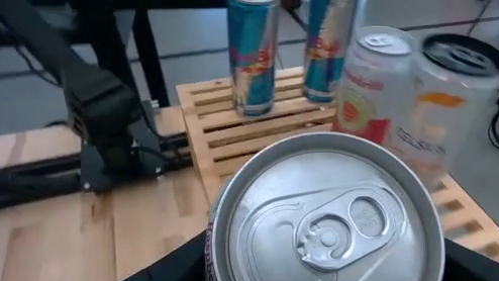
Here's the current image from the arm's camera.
Query: Which way along the image's horizontal axis does the white can seen at column 458, row 66 need to go to meet the blue can seen at column 261, row 74? Reply with left or right. Answer in JSON.
Result: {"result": "left"}
Query: In the camera frame, which vertical direction should the end effector take to move away from the blue can seen at column 261, row 74: up or down? Answer in JSON.
Result: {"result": "down"}
Query: depth check: moving the white can seen at column 458, row 66 to the blue can seen at column 261, row 74, does it go closer to the camera or farther from it? Answer in JSON.
Result: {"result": "farther"}
